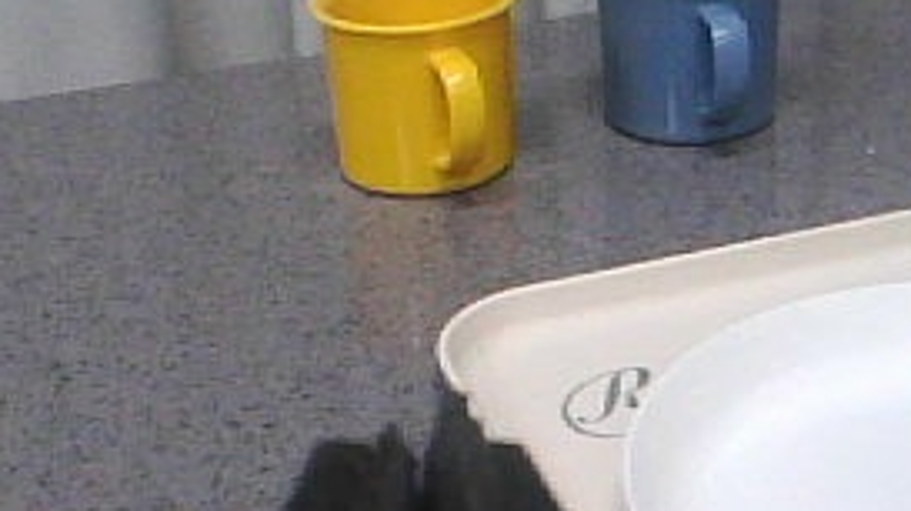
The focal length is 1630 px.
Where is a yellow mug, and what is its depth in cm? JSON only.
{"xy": [415, 71], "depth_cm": 58.6}
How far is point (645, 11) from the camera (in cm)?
62.4
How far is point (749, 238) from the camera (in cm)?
55.8
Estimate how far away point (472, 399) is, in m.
0.466
